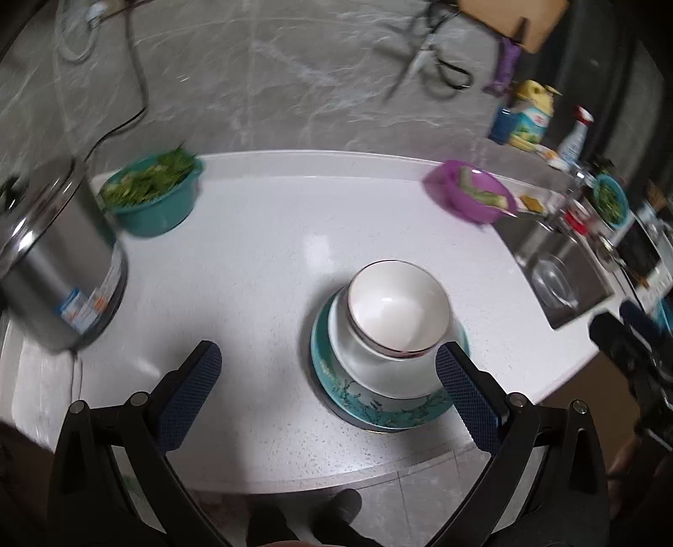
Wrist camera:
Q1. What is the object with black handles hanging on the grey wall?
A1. A pair of scissors

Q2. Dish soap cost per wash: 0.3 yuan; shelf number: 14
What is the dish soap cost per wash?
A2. The dish soap costs 0.3 yuan per wash.

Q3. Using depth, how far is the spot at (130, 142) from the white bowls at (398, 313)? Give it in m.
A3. 0.626 m or so.

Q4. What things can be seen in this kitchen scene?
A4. There is a stack of dishes, a metal pot-like appliance, a basin of leafy greens, a purple bowl, hanging scissors, bottles and a sink.

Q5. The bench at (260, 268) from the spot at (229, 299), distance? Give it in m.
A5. I get 0.071 m.

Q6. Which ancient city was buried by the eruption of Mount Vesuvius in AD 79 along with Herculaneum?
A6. Pompeii was buried by the eruption along with Herculaneum.

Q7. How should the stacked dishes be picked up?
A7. Gently, one at a time from the top

